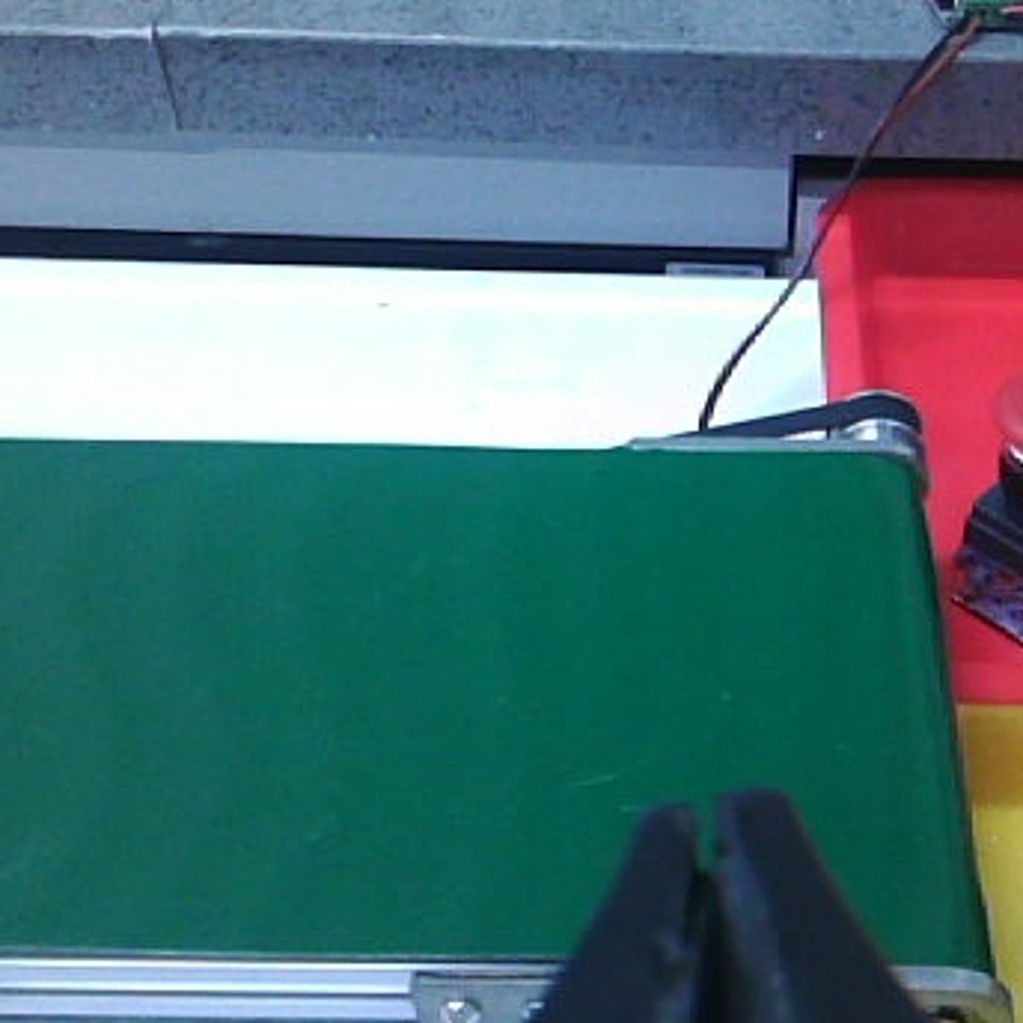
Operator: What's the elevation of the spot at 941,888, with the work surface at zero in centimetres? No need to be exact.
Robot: Its height is 7 centimetres.
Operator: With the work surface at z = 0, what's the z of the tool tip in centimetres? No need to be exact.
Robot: The tips are 22 centimetres up.
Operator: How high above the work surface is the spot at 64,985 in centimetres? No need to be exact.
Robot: It's 6 centimetres up.
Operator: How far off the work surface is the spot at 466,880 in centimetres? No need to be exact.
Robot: It's 7 centimetres up.
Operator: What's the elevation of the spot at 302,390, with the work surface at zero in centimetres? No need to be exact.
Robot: Its height is 0 centimetres.
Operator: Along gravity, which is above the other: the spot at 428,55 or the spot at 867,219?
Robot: The spot at 428,55 is higher.
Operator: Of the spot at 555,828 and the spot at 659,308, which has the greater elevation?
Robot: The spot at 555,828 is higher.
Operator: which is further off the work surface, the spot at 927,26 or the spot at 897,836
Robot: It's the spot at 927,26.
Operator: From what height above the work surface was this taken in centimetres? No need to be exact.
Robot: The camera is at 32 centimetres.
